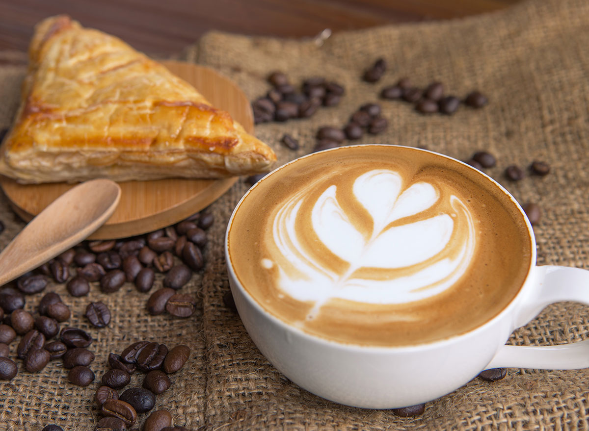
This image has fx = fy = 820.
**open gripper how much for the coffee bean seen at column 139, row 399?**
Around 0.8 centimeters, I'd say.

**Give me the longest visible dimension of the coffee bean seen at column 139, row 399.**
It measures roughly 1.2 centimeters.

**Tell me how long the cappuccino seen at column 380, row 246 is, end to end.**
9.7 centimeters.

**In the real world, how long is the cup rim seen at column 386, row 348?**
Somewhere around 9.0 centimeters.

